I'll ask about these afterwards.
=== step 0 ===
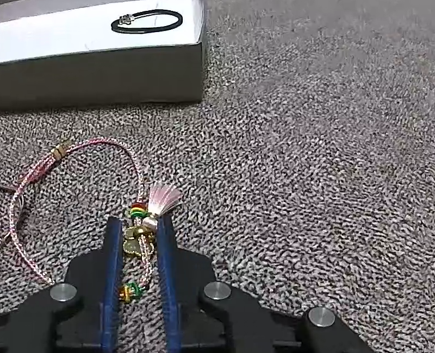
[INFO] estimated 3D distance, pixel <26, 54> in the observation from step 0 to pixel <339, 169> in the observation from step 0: 25.1 cm
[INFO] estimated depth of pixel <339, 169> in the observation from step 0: 15.2 cm
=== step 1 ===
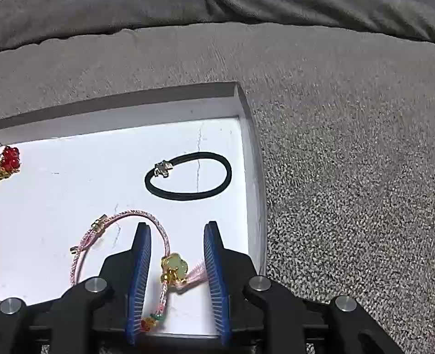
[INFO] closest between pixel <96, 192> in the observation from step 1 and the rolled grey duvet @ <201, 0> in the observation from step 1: pixel <96, 192> in the observation from step 1
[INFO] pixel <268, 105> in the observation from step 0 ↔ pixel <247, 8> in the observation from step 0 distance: 16.3 cm
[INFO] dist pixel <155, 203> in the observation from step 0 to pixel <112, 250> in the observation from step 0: 3.5 cm
